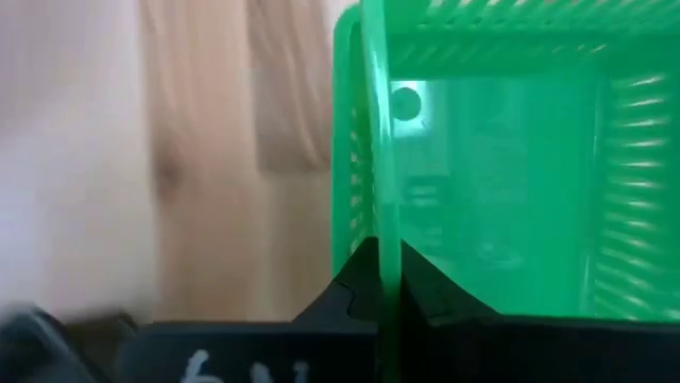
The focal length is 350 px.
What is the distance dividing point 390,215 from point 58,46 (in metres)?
0.144

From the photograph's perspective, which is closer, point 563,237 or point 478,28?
point 478,28

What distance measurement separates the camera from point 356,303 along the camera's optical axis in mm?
63

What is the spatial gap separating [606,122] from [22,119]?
244 millimetres

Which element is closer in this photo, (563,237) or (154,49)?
(154,49)

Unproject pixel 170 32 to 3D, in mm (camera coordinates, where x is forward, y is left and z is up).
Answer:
(136, 69, 64)

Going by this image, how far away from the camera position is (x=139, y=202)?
0.137 metres

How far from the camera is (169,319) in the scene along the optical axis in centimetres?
14.0

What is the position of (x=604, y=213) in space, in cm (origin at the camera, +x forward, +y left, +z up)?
(15.8, -12.2, -0.9)

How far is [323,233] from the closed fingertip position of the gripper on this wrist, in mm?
44

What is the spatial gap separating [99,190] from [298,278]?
0.087 metres

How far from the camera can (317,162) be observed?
5.78 inches

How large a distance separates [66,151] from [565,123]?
0.210 metres

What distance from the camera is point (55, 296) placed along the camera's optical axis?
0.134 metres

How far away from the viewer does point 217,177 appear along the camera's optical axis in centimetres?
14.1

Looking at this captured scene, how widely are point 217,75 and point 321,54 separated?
0.044 metres

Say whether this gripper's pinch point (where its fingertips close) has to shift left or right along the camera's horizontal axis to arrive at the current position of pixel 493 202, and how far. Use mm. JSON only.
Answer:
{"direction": "right", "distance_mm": 57}

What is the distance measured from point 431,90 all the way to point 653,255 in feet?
0.388

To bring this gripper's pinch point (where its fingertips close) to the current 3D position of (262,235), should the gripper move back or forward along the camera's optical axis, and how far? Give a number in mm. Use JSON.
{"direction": "forward", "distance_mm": 36}

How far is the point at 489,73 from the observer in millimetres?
147

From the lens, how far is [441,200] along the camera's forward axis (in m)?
0.150

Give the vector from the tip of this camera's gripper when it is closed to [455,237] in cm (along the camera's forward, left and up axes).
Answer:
(4.3, -3.9, -0.1)

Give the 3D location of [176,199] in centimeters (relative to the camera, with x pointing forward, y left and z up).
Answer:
(13.9, 6.8, -0.3)

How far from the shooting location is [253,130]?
14.2cm
